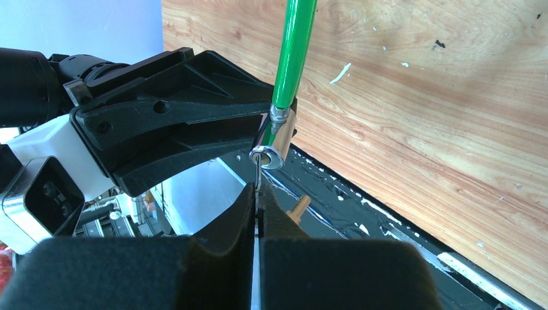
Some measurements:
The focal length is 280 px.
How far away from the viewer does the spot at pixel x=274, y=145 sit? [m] The spot at pixel x=274, y=145 sits about 0.157 meters away.
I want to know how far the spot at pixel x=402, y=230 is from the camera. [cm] 28.2 centimeters, roughly.
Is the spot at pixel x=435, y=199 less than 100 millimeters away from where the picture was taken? No
